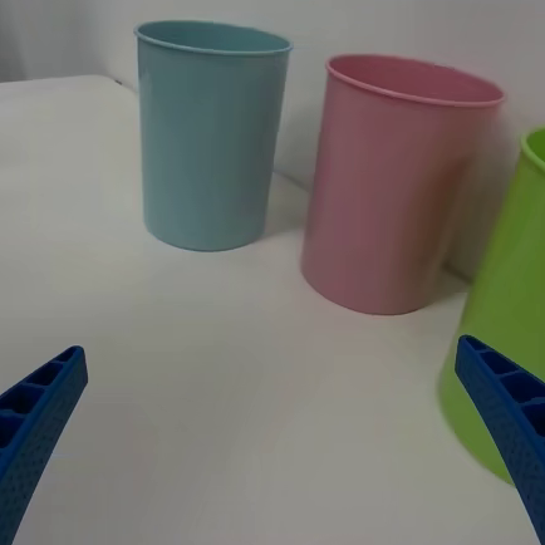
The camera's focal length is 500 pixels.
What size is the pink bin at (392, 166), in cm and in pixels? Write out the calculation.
Real span: about 26.4 cm
Edges: (379, 313), (418, 61)
Span in pixels = sqrt((418 - 379)^2 + (313 - 61)^2) = 255 px
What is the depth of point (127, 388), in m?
0.378
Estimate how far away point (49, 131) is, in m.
0.795
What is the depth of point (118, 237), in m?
0.554
